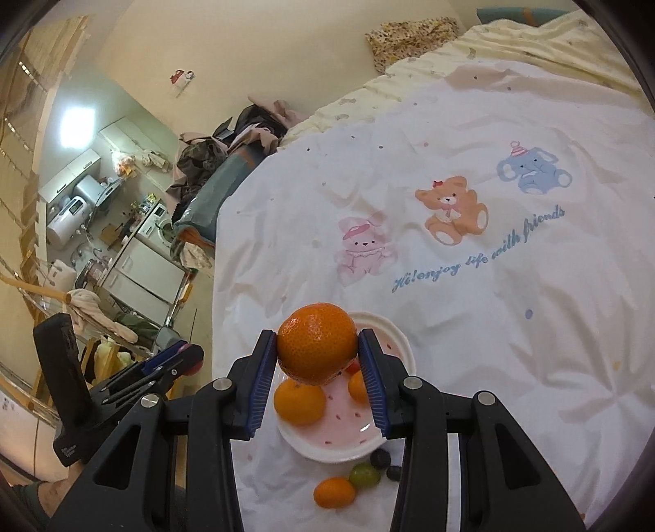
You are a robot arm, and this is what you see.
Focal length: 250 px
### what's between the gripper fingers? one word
orange

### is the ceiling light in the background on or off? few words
it's on

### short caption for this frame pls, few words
Gripper holding an orange above a plate

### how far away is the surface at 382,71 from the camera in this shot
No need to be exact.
111 cm

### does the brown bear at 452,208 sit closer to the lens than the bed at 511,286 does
No

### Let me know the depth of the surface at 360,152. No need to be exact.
58 cm

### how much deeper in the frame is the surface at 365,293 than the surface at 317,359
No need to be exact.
25 cm

